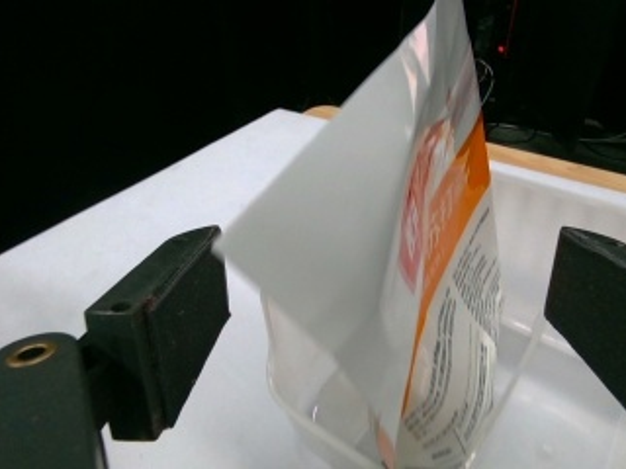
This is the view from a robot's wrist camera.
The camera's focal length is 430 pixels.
- pixel of the tray: (540, 419)
- sensor-to-spot at (198, 133) distance (millimeters): 1231
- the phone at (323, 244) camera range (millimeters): Not in the image.
